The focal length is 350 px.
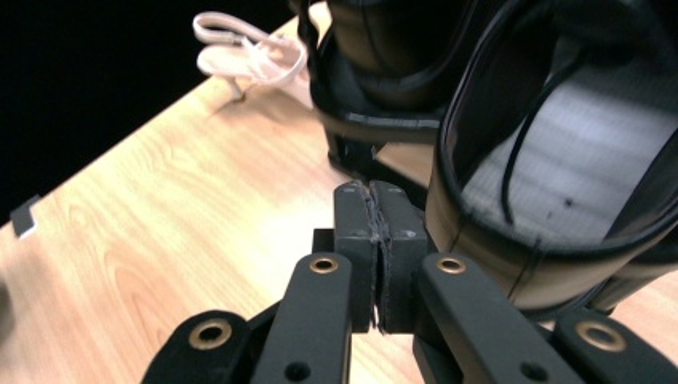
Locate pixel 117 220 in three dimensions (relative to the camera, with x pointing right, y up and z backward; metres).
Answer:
(-0.242, -0.031, -0.380)

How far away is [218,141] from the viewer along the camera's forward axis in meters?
0.423

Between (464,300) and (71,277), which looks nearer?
(464,300)

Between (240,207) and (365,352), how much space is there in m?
0.189

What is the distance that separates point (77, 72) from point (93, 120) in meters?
0.085

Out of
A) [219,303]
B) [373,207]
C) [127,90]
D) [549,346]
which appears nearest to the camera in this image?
[549,346]

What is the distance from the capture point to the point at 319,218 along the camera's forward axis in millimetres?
337

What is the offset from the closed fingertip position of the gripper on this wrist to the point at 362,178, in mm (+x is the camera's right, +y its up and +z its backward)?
(15, 20, -233)

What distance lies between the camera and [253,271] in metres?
0.316

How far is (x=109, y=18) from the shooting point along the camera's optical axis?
62.4 centimetres

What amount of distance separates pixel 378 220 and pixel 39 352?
0.376 metres

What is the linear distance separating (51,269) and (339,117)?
0.341m

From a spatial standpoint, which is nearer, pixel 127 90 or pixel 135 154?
pixel 135 154

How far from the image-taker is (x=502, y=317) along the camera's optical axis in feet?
0.188

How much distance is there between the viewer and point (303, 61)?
376 millimetres

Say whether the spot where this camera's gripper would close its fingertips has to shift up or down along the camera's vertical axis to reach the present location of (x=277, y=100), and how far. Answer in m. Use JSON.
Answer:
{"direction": "up", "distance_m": 0.125}

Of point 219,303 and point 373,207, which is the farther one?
point 219,303

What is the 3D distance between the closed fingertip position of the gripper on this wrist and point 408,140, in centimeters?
14.3

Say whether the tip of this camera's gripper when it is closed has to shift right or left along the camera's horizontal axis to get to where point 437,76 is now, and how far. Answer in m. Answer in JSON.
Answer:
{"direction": "right", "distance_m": 0.052}

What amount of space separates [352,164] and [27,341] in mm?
342

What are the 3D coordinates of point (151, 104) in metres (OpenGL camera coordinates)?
(-0.384, 0.178, -0.710)

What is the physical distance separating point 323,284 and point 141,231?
14.32 inches

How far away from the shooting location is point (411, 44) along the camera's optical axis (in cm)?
19.2

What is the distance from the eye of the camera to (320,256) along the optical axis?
0.244 feet

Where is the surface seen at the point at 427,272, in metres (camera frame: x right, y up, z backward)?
(0.018, -0.016, -0.070)

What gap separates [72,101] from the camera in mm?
616

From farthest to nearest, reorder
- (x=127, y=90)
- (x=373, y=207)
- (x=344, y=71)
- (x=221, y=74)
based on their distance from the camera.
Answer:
(x=127, y=90) > (x=221, y=74) > (x=344, y=71) > (x=373, y=207)
